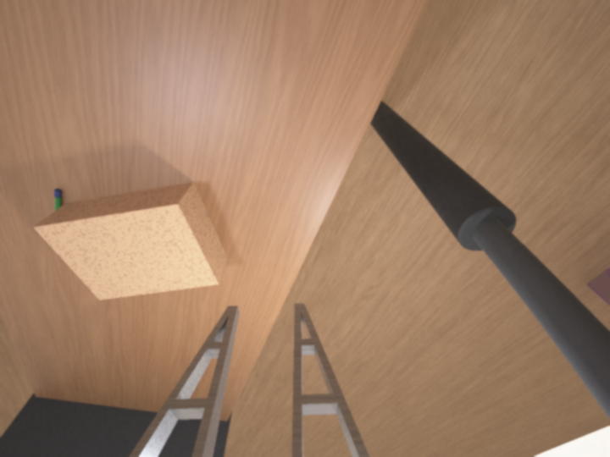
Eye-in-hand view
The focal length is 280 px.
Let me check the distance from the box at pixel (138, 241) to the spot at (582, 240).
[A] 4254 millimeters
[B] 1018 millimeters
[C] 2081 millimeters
C
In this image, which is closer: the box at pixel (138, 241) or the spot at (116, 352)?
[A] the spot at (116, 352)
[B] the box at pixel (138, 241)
B
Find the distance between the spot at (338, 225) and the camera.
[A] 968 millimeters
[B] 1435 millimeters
B
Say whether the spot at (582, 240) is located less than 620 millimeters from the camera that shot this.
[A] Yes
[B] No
B
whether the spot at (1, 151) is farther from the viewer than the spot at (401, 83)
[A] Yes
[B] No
B
